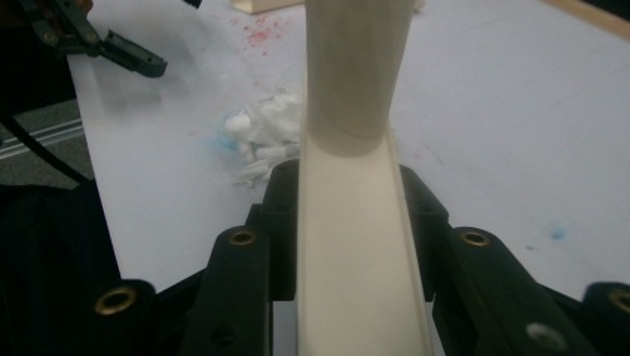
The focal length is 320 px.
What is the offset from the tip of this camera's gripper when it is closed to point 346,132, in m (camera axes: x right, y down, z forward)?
(0.000, -0.019, -0.021)

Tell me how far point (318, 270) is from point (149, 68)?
223mm

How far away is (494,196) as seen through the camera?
0.21m

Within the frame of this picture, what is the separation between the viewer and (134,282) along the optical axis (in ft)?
0.20

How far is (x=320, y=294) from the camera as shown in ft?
0.23

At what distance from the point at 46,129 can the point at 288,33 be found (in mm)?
1303

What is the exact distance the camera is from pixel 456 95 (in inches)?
10.57

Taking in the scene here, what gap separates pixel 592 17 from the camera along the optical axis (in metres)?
0.40

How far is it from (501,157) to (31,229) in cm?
35.4

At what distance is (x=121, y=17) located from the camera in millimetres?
329

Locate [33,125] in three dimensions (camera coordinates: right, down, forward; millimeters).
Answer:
(-1058, -198, 1206)

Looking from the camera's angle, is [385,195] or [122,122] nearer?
[385,195]

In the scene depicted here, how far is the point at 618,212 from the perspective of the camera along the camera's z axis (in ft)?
0.66

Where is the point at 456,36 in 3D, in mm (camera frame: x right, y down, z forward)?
(145, -144, 327)

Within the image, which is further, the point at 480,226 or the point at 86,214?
the point at 86,214

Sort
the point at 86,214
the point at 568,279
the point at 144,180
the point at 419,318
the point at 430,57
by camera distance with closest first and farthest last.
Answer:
the point at 419,318, the point at 568,279, the point at 144,180, the point at 86,214, the point at 430,57

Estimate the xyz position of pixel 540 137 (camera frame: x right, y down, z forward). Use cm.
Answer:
(17.0, -3.1, 24.2)

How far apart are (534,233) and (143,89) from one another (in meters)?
0.30

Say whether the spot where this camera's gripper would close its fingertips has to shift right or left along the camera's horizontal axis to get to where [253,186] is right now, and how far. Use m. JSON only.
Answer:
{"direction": "left", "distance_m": 0.048}

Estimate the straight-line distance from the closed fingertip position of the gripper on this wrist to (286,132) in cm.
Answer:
12.7

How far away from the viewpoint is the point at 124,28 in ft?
1.04

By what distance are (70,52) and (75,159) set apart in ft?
3.62

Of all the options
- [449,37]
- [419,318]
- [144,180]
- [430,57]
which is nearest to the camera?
[419,318]

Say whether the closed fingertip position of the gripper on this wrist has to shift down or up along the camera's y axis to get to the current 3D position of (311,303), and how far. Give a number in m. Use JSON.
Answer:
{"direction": "down", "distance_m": 0.021}

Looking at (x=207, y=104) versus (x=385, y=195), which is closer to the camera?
(x=385, y=195)

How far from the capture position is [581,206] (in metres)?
0.20

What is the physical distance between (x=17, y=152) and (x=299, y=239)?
4.667 ft
